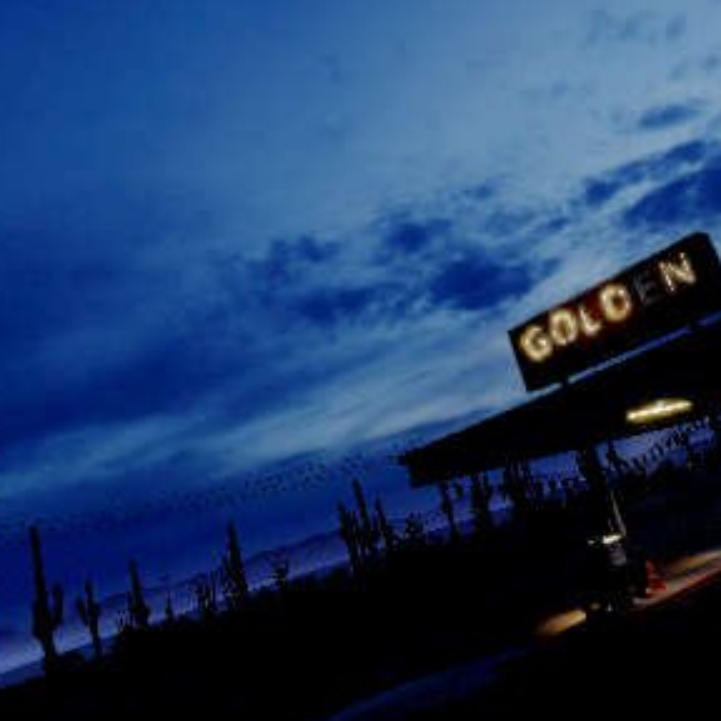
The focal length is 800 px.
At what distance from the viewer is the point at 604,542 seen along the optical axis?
60.2ft

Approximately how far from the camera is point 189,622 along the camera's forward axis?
208ft

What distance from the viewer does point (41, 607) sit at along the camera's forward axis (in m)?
55.0

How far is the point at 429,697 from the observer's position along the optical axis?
53.9ft

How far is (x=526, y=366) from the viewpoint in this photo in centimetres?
1895

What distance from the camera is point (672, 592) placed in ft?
61.0

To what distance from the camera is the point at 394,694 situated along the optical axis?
17860 mm
